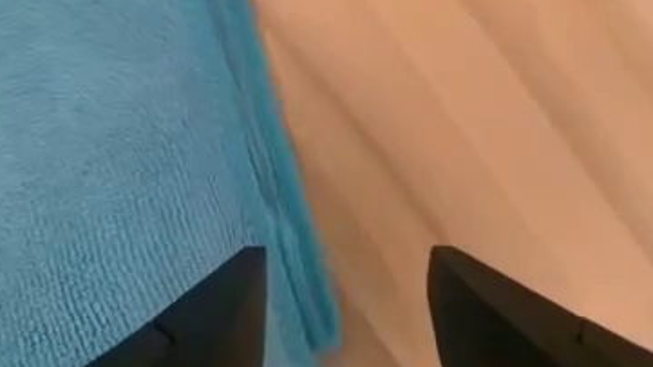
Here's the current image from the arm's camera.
Seen from the camera, the point at (x=274, y=214) lies at a depth of 142 millimeters.
In this image, the depth of the point at (x=440, y=228) is roughly 140 millimeters.
The scene depth at the point at (x=420, y=114) is 137 millimeters.
Seen from the camera, the point at (x=538, y=288) lies at a depth of 141 millimeters.
The point at (x=473, y=17) lies at roughly 134 millimeters from the camera.
In the real scene, the point at (x=189, y=163) and the point at (x=538, y=288) are separated by 88 millimeters, point to point.
